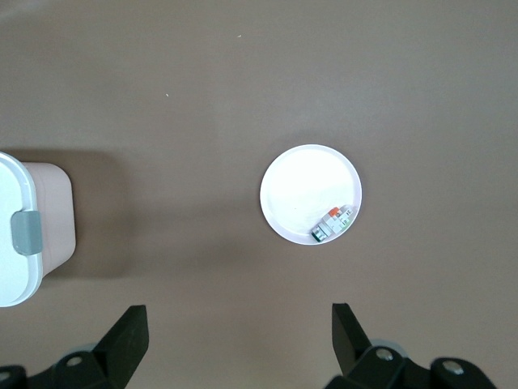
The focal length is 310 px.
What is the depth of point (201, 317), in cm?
62.7
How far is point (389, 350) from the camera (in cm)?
10.5
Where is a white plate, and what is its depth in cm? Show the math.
Location: (310, 180)
Opposite edges: (260, 194), (361, 194)
Span in the image = 361 - 260 = 101 px
Real span ≈ 18.4 cm
Distance from the camera = focal length · real span / span in the image = 310 · 18.4 / 101 = 56.5 cm
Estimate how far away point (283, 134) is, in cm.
57.2
